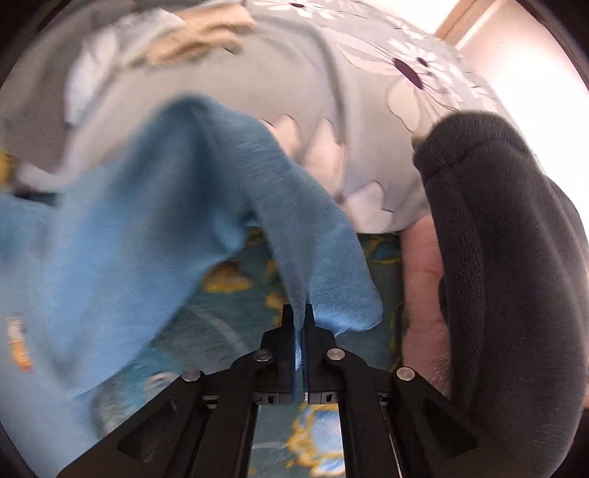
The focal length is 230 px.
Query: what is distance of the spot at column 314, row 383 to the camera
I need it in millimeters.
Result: 68 millimeters
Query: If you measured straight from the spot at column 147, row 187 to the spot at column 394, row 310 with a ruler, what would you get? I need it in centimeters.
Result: 18.7 centimeters
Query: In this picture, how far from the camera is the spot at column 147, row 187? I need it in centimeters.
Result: 11.1 centimeters
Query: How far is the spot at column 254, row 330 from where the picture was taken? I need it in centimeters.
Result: 13.8 centimeters
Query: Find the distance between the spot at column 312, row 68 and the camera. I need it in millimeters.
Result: 132 millimeters
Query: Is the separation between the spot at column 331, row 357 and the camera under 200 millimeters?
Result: yep
